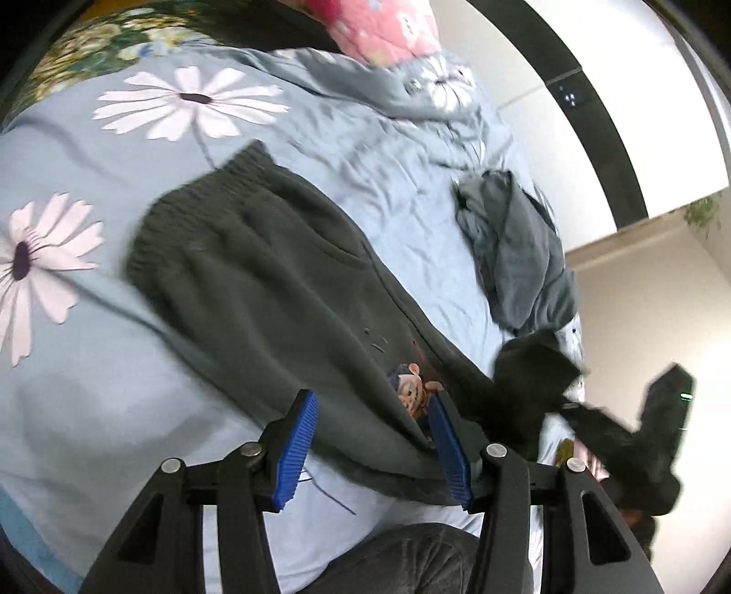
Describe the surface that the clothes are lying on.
The clothes are on a bed covered with a light blue sheet with a large white flower print.
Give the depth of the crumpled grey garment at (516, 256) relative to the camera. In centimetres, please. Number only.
43.4
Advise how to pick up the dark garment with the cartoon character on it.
Pinch a fold of the fabric firmly and lift it slowly so that it doesn't slip or snag.
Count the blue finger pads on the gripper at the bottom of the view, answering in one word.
Two
